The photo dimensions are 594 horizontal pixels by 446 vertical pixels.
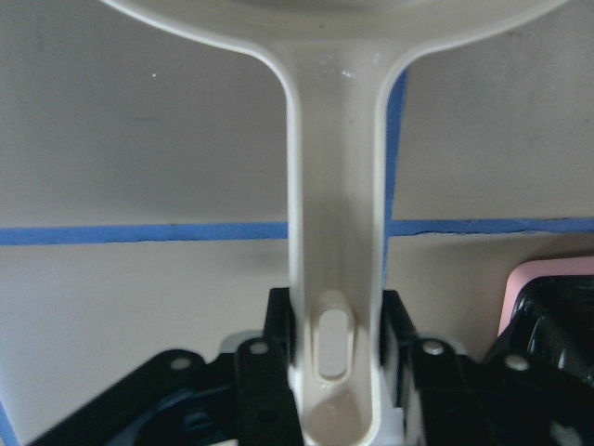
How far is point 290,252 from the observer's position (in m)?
0.152

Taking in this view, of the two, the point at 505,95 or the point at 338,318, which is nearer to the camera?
the point at 338,318

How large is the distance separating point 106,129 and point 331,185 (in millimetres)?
109

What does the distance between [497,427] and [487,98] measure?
14.5cm

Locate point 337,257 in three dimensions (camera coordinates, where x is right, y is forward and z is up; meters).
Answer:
(0.013, 0.151, -0.013)

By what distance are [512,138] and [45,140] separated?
21.4cm

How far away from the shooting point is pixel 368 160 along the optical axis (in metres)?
0.147

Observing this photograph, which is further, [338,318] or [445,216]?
[445,216]

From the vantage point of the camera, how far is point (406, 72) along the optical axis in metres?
0.190

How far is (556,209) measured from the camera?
0.713ft

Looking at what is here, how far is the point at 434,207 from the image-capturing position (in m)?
0.213

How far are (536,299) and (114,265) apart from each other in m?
0.206

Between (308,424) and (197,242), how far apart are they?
0.331ft

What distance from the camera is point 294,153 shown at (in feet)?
0.481

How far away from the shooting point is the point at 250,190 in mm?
203

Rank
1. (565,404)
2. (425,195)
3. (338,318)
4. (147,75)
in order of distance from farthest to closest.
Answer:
1. (425,195)
2. (147,75)
3. (338,318)
4. (565,404)

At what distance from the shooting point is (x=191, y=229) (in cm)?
20.8

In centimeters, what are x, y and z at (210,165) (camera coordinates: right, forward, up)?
(-4.2, 19.8, 2.6)

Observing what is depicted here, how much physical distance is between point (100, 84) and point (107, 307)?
110mm

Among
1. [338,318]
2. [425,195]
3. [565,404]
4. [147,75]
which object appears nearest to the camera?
[565,404]

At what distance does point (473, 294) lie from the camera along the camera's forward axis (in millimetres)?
231

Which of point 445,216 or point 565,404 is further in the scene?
point 445,216

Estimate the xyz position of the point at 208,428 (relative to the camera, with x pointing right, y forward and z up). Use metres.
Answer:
(-0.022, 0.104, -0.050)
